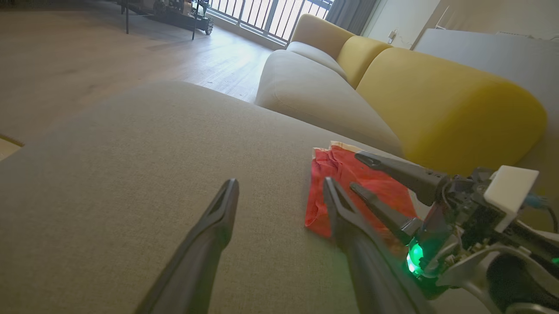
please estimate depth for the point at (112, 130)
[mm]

Roughly 268 mm.

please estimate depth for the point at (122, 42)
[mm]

Roughly 1476 mm.

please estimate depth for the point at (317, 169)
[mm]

Roughly 283 mm.

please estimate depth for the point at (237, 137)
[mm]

Roughly 339 mm.

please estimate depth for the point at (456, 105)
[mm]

Roughly 703 mm.

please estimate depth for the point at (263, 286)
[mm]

Roughly 190 mm.

